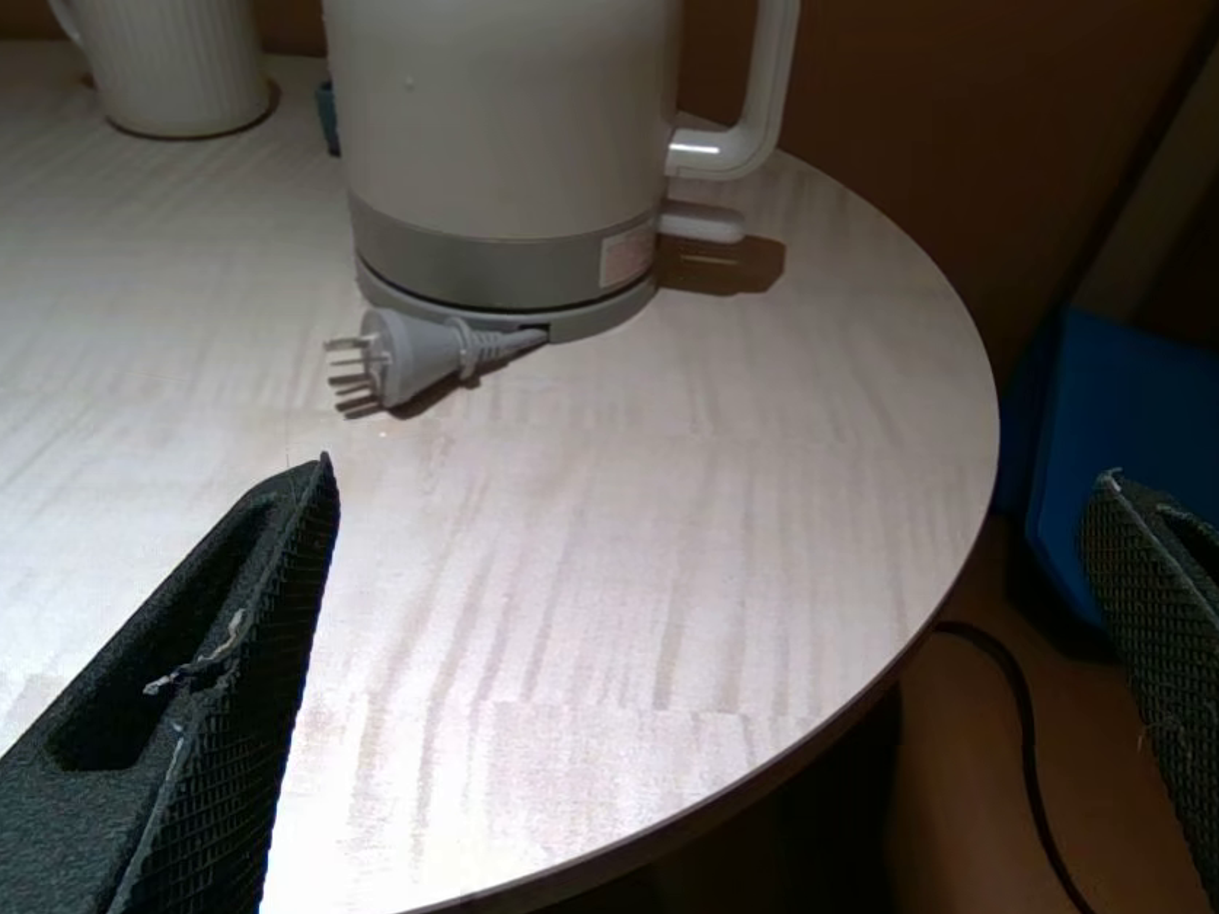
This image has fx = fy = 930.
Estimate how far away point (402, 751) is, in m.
0.259
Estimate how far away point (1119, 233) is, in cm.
73.8
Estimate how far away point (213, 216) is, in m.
0.475
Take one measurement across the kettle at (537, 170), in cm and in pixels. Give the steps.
Physical span ~ 16.8 cm
Edges: (347, 170), (753, 170)
Apparent span = 753 - 347 = 406 px
